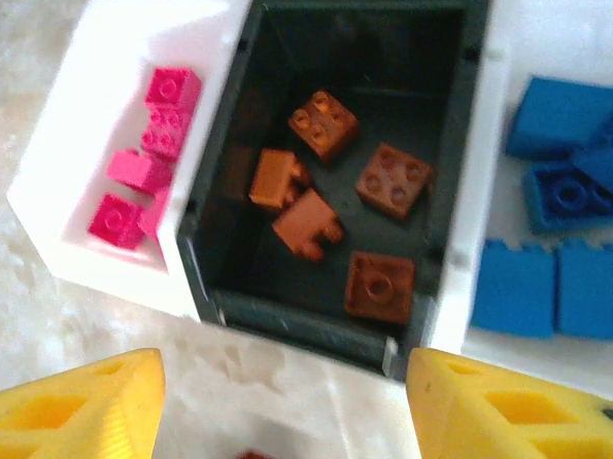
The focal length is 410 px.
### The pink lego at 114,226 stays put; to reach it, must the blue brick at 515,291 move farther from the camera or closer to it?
farther

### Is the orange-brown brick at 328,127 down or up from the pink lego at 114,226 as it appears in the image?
up

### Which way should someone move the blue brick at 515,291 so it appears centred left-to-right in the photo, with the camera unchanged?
left

